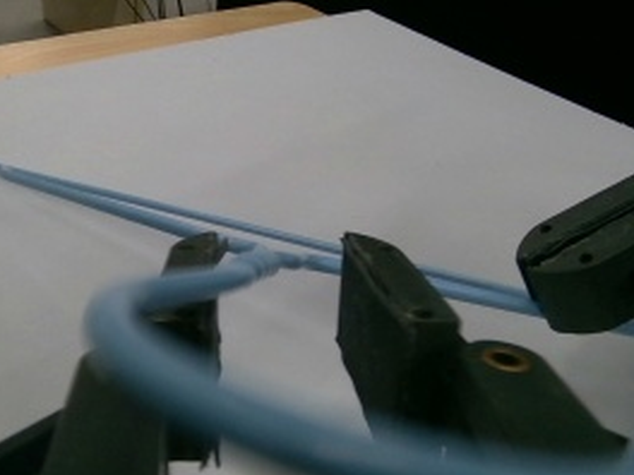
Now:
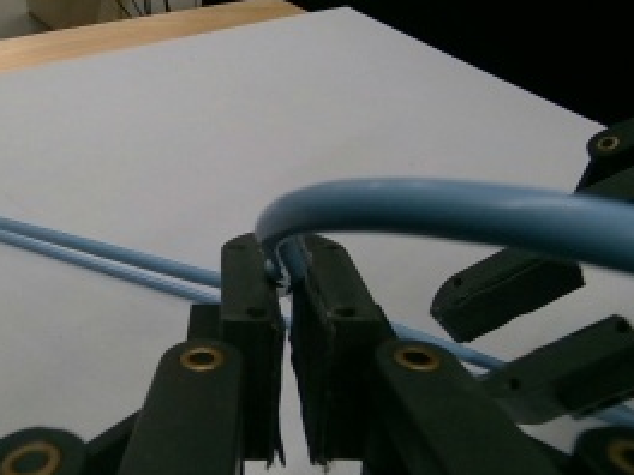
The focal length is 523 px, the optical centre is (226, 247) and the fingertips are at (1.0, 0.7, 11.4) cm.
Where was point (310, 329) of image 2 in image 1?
[383, 330]
